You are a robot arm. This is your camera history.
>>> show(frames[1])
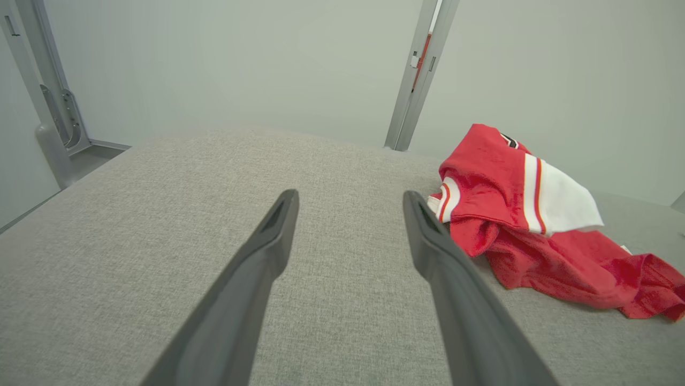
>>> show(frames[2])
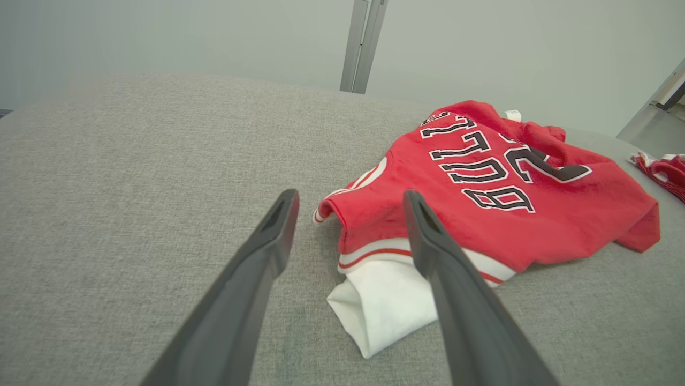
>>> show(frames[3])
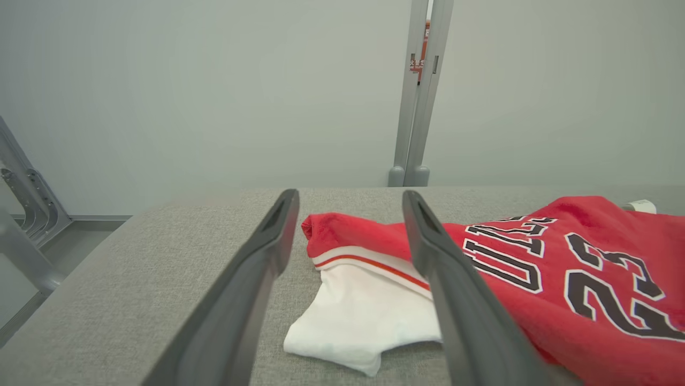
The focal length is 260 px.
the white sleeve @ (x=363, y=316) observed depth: 181 mm
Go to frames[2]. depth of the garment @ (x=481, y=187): 239 mm
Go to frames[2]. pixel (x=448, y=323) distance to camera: 65 mm
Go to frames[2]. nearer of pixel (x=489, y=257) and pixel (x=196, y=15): pixel (x=489, y=257)
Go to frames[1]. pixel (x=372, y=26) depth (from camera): 619 mm
